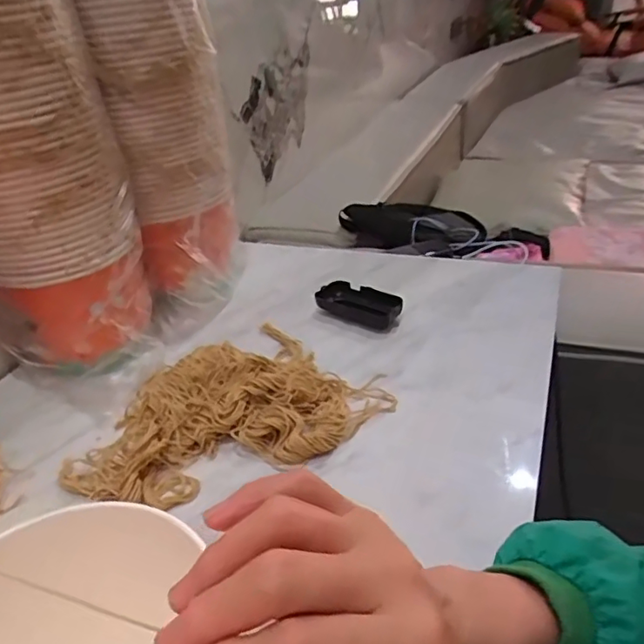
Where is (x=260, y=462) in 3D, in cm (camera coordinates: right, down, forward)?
(-5.5, 12.7, 50.3)

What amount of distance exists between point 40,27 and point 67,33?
34 mm

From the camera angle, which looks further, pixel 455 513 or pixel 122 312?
pixel 122 312

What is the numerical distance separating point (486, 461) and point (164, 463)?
0.29m

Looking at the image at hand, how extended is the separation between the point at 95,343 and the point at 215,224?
0.21 m

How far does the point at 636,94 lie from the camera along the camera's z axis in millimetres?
2322

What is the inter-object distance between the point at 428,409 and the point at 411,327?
0.14 metres

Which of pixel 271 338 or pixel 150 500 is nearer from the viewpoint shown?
pixel 150 500

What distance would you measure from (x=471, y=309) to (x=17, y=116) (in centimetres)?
50.4

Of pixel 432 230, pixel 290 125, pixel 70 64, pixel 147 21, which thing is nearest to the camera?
pixel 70 64

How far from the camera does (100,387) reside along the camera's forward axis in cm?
59.5

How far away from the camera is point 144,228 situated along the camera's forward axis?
64.9cm

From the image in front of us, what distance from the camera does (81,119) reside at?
1.726ft

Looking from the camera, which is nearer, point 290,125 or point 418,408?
point 418,408

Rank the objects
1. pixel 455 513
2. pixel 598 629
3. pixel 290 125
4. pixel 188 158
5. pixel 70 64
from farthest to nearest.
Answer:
1. pixel 290 125
2. pixel 188 158
3. pixel 70 64
4. pixel 455 513
5. pixel 598 629

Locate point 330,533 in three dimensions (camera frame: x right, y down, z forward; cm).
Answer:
(0.3, 8.2, 21.6)

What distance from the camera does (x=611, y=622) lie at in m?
0.29

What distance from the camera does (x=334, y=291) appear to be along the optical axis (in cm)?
71.3

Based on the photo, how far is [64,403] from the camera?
60.0cm

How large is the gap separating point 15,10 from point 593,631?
0.60m

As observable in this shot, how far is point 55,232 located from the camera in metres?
0.54

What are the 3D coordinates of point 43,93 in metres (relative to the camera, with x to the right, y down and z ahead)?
(-0.247, -0.202, 0.493)

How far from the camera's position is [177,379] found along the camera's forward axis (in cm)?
54.3
